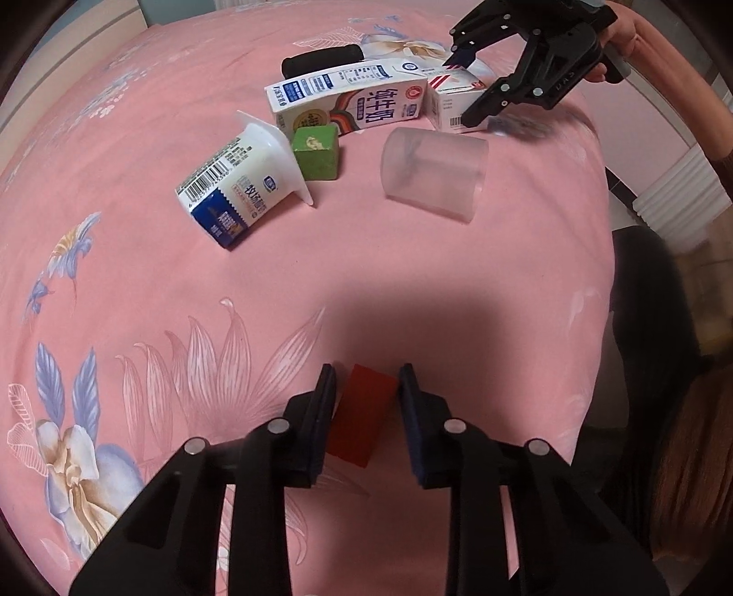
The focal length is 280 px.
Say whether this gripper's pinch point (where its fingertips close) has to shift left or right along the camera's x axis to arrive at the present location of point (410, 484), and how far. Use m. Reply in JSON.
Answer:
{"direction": "right", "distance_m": 0.019}

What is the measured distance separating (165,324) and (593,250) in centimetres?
29.0

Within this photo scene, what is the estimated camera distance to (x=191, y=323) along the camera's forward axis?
133mm

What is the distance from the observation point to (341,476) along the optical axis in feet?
0.356

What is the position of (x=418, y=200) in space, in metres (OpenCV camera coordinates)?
(0.029, -0.061, 0.154)

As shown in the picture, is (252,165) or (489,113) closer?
(252,165)

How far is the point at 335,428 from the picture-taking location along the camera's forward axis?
0.105m

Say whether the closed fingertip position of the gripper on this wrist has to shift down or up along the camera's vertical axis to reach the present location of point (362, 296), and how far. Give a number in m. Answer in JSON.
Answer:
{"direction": "up", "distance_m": 0.039}

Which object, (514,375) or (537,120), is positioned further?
(537,120)

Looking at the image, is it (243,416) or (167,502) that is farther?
(243,416)

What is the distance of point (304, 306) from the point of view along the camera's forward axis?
0.137 m

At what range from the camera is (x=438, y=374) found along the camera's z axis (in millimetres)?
123

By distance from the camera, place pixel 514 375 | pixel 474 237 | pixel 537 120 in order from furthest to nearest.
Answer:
pixel 537 120 > pixel 474 237 > pixel 514 375

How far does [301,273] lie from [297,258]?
0.033 ft

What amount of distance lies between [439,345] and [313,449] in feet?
0.254

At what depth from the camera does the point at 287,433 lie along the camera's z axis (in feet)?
0.241

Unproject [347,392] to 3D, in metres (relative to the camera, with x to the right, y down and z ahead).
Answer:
(-0.009, 0.036, 0.112)

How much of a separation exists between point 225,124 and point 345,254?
0.604 feet

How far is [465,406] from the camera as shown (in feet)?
0.379

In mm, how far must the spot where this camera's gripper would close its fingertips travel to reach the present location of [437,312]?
45

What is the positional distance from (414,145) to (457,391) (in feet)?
0.425

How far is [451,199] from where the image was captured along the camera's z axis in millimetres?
144

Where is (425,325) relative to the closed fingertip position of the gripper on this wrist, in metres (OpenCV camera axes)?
(0.027, -0.025, 0.001)

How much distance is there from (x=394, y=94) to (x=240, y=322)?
0.190m

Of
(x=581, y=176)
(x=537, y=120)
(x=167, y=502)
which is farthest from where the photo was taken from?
(x=537, y=120)

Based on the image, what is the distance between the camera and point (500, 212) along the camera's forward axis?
0.155m

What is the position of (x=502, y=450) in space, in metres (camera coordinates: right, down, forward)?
(0.040, 0.044, 0.069)
